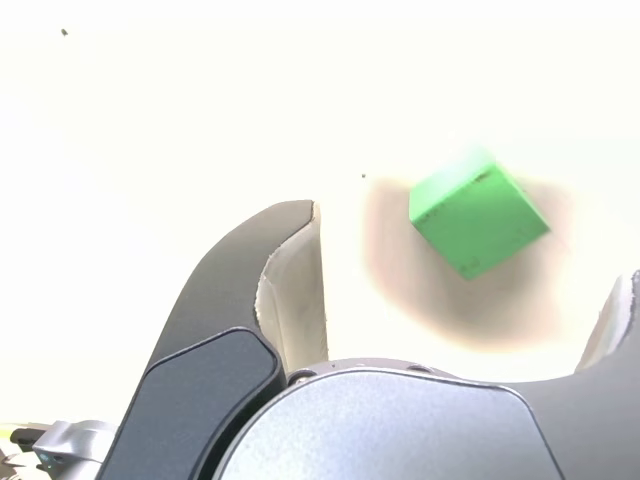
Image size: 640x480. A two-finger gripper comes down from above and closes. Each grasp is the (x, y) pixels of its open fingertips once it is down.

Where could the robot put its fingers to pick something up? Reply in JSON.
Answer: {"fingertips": [[383, 216], [563, 165]]}

